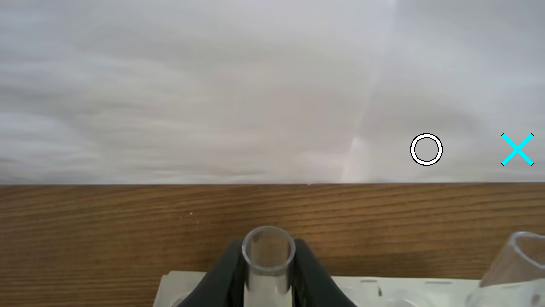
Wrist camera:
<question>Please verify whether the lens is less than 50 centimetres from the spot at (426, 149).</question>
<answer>yes</answer>
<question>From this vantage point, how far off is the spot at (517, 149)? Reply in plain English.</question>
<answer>Roughly 27.3 centimetres.</answer>
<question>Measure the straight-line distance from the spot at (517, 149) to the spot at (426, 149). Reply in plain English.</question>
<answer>Looks like 9.3 centimetres.</answer>
